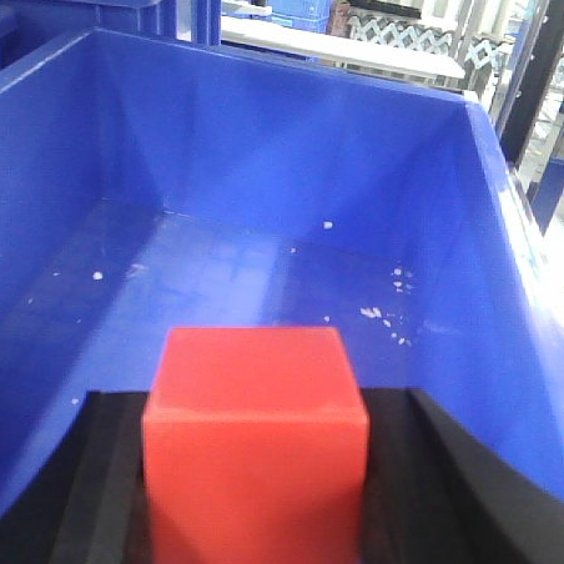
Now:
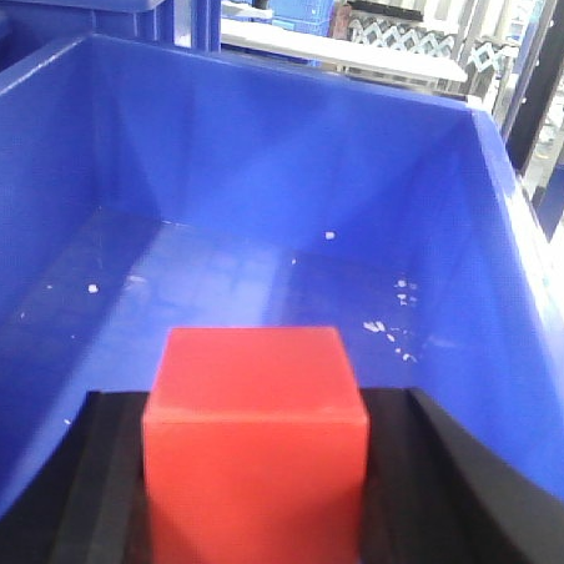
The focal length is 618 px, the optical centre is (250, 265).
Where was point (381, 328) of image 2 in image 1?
[377, 314]
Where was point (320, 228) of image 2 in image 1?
[318, 218]
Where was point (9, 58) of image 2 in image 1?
[16, 52]
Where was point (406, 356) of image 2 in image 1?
[401, 340]
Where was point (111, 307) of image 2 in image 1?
[116, 293]
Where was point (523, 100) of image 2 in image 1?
[517, 94]
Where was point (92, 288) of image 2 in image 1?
[97, 275]
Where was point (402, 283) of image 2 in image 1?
[398, 272]
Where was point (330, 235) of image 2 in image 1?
[328, 224]
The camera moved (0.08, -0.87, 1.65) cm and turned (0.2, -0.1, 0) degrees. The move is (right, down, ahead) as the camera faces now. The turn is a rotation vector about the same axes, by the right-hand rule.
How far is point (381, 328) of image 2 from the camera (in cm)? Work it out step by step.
Match in image 1: (377, 314)
Lens distortion: small
Without the rotation = (377, 314) rotated by (-0.2, 0.1, 0) degrees = (378, 316)
Disparity in y = 316 − 328 = -12 px
Pixels from centre = 316 − 265 = 51 px
Depth = (focal length × move down − pixels from centre × move ahead) / disparity = (618 × (-0.87) − 51 × 1.65) / (-12) = (-537.66 − 84.15) / (-12) = -621.81 / (-12) = 51.8 cm
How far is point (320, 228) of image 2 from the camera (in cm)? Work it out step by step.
Match in image 1: (318, 218)
Lens distortion: small
Without the rotation = (318, 218) rotated by (-0.2, 0.1, 0) degrees = (319, 220)
Disparity in y = 220 − 228 = -8 px, too small to triangulate
Depth ≈ 58.0 cm
